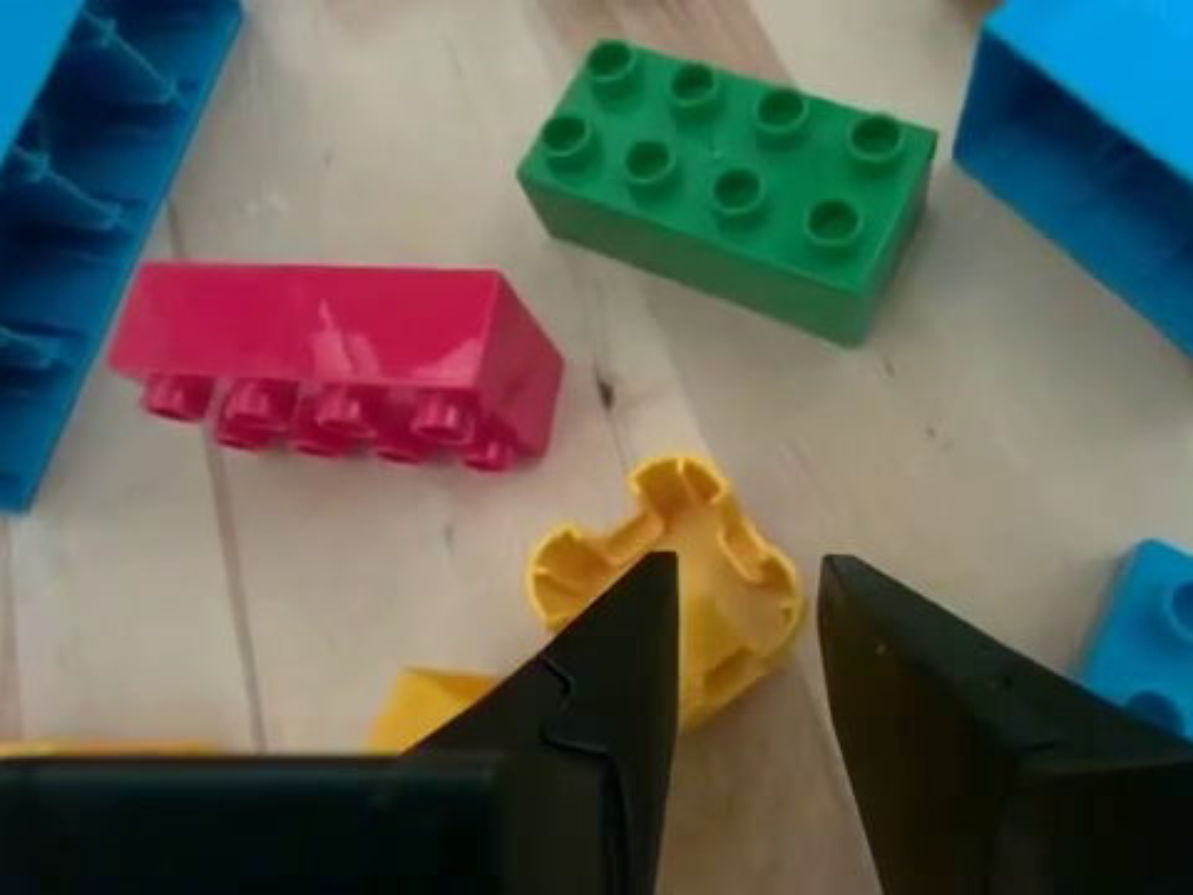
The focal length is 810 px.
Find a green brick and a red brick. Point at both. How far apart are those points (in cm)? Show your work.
Green brick: at (726, 185), depth ≈ 13.1 cm
Red brick: at (329, 361), depth ≈ 12.3 cm
Gap in the image plane ≈ 6.8 cm
Depth gap = 13.1 - 12.3 = 0.8 cm
Straight-line distance = √(gap in the image plane² + depth gap²) = √(6.8² + 0.8²) = 6.8 cm
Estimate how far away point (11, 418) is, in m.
0.156
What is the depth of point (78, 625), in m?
0.149
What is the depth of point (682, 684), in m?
0.113
